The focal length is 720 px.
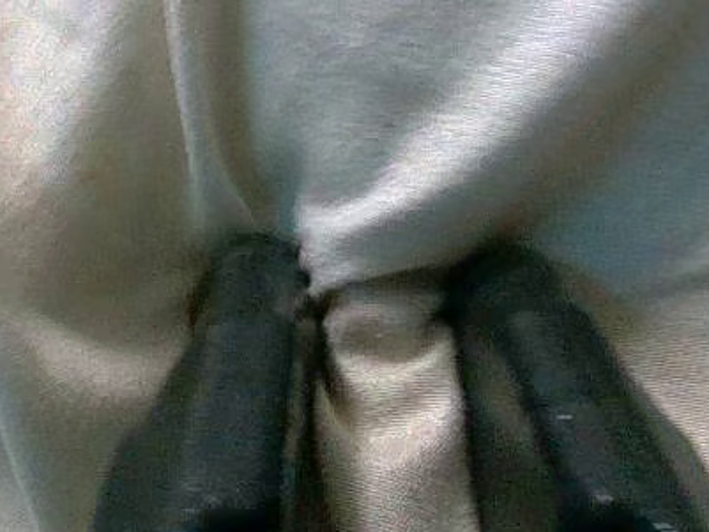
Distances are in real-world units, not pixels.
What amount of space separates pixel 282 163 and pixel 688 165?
0.047m

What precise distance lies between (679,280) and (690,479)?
35mm

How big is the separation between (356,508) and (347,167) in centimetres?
3.7

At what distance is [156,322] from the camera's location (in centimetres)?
8.5

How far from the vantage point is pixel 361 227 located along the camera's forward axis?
8.0 centimetres

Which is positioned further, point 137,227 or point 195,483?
point 137,227

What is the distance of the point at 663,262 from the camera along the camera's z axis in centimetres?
9.0

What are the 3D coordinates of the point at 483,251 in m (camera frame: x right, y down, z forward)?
(0.015, -0.002, 0.085)

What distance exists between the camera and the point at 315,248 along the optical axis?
8.3 centimetres

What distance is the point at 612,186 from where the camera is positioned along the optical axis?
84 millimetres

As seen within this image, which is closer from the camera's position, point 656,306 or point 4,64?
point 4,64

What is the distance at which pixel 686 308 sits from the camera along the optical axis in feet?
0.303

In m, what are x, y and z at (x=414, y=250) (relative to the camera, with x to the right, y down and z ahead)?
(0.007, -0.002, 0.081)

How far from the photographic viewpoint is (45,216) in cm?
7.3

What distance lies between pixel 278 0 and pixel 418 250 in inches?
1.21

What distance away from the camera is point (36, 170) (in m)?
0.072

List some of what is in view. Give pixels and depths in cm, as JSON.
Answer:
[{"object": "white pillow", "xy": [499, 43], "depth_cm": 7.2}]
